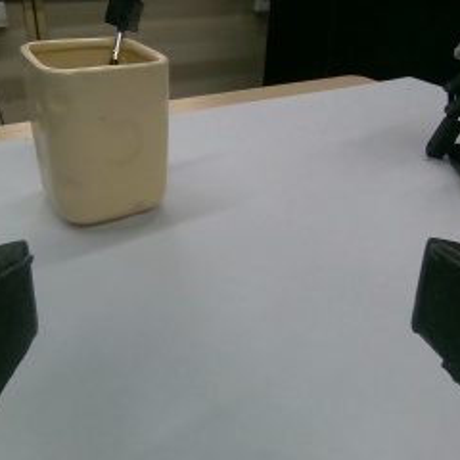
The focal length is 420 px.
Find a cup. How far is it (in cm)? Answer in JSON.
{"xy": [96, 100], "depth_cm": 24.2}
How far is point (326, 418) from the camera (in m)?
0.184
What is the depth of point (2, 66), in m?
1.320
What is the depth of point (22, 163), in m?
0.370
